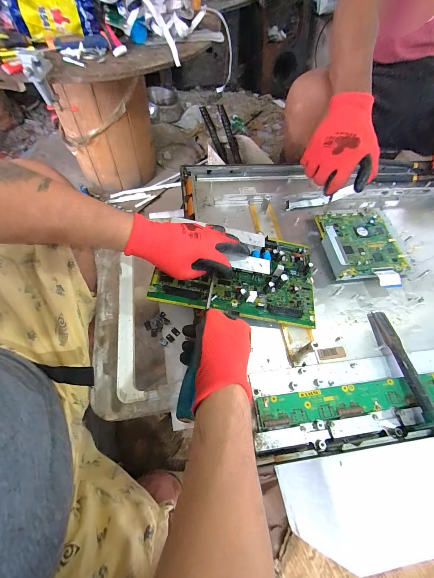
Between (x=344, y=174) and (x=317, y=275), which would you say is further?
(x=317, y=275)

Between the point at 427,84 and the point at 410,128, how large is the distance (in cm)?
10.7

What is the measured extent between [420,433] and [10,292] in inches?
24.32

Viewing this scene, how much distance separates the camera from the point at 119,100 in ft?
2.303

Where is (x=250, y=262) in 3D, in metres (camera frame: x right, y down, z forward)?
(0.060, -0.046, 0.438)

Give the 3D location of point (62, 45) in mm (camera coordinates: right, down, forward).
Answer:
(-309, -487, 494)

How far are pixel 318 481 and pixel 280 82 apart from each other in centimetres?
196.5

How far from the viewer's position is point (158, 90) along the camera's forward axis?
49.54 inches

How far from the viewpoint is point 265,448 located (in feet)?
1.124

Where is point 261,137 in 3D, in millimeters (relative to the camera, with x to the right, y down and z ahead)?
(226, -777, 1265)

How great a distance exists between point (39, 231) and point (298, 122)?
0.578m

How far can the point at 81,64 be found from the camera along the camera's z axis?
19.23 inches

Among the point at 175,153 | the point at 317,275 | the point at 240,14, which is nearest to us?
the point at 317,275

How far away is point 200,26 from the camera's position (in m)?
0.612

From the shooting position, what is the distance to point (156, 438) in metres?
0.598

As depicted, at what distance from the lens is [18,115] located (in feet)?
3.750

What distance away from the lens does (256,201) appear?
1.895 feet

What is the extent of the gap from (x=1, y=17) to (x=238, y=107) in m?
1.143

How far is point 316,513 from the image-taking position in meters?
0.399

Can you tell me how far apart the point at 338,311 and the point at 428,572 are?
2.092 ft

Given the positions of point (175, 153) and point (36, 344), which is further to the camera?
point (175, 153)

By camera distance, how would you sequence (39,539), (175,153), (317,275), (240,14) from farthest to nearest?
(240,14) → (175,153) → (317,275) → (39,539)

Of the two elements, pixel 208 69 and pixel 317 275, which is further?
pixel 208 69
